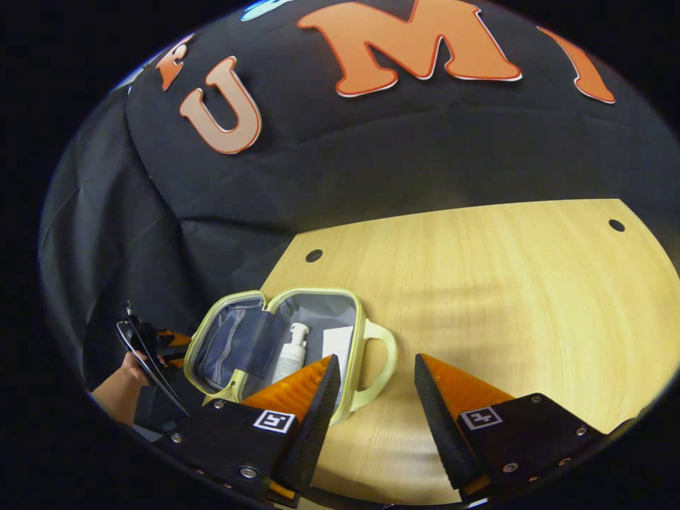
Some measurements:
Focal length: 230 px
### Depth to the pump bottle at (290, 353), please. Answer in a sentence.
The pump bottle at (290, 353) lies at roughly 14.0 inches from the camera.

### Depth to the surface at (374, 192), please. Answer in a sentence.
The surface at (374, 192) lies at roughly 21.8 inches from the camera.

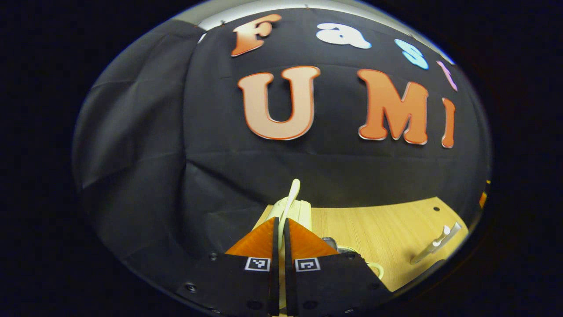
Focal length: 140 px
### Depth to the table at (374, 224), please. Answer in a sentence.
The table at (374, 224) lies at roughly 18.2 inches from the camera.

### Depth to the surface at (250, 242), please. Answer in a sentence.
The surface at (250, 242) lies at roughly 3.5 inches from the camera.

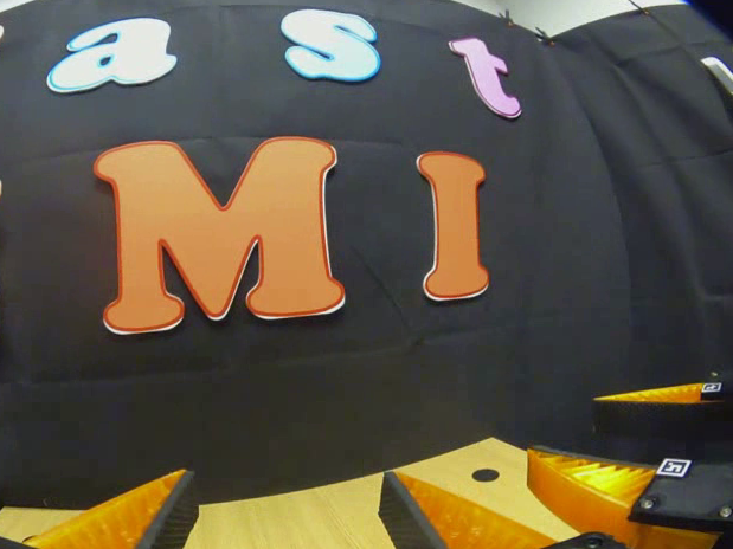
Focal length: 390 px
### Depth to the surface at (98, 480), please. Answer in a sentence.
The surface at (98, 480) lies at roughly 17.4 inches from the camera.

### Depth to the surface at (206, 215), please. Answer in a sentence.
The surface at (206, 215) lies at roughly 20.6 inches from the camera.

